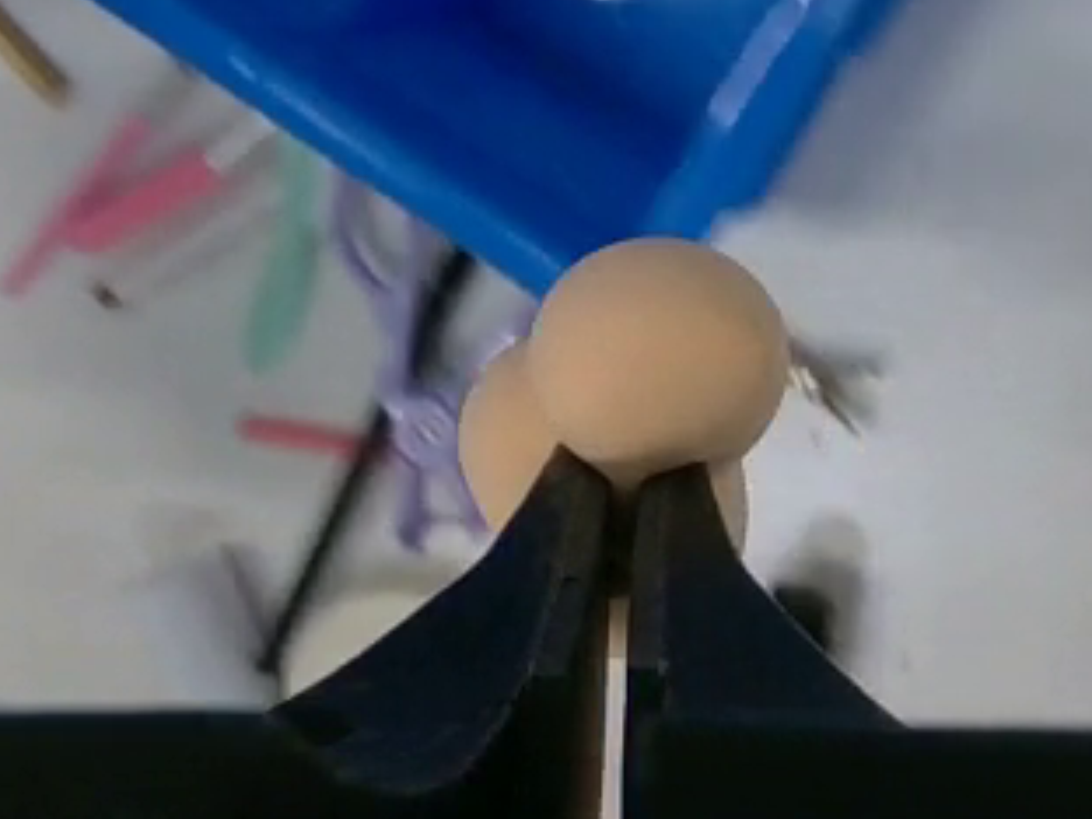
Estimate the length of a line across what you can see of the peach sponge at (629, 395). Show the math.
Actual size ≈ 2.5 cm
Edge pixels: (624, 488), (638, 240)
Size in the image = √((638 − 624)² + (488 − 240)²) = 248 px
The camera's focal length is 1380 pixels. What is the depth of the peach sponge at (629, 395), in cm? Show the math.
Depth = focal length × actual size ÷ size in the image = 1380 × 2.5 ÷ 248 = 13.9 cm
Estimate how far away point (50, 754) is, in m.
0.03
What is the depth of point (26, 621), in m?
0.44
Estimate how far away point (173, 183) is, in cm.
36.4
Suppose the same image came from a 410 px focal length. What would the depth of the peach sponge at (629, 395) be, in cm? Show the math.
Depth = focal length × actual size ÷ size in the image = 410 × 2.5 ÷ 248 = 4.1 cm
